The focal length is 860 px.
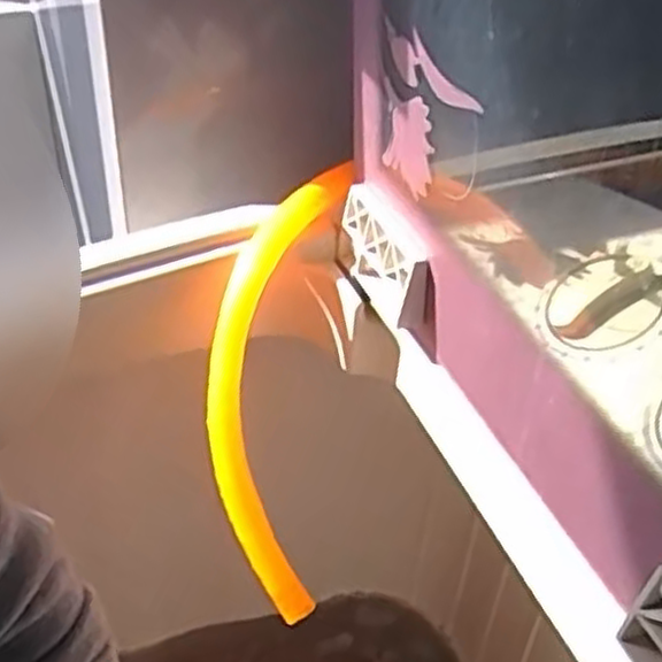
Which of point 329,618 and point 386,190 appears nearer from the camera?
point 386,190

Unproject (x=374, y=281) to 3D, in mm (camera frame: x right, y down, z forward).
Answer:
(26, -31, 549)

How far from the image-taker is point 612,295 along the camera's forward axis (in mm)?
454

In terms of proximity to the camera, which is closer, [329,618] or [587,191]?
[587,191]

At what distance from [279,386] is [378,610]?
0.253m

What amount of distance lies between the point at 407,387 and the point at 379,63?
196 mm

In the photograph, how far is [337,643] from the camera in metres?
0.827

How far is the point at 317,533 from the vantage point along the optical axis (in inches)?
34.88

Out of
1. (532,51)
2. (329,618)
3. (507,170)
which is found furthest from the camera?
(329,618)

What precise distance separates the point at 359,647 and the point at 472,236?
475 mm

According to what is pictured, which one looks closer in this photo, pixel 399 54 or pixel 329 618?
pixel 399 54

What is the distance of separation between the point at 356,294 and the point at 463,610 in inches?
16.82

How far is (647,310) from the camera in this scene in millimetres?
441

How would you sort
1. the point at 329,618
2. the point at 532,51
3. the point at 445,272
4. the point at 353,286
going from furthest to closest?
the point at 329,618, the point at 353,286, the point at 445,272, the point at 532,51

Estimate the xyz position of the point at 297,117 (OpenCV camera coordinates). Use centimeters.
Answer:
(-3.0, -17.9, 73.8)

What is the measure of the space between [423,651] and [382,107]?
0.553 meters

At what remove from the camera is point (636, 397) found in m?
0.423

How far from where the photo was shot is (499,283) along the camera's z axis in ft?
1.629

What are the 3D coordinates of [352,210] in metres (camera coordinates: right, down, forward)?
(0.013, -0.076, 0.558)

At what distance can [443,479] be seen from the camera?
2.600ft

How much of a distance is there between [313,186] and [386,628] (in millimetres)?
480

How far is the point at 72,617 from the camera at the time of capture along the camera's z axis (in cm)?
34.7

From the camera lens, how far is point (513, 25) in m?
0.359
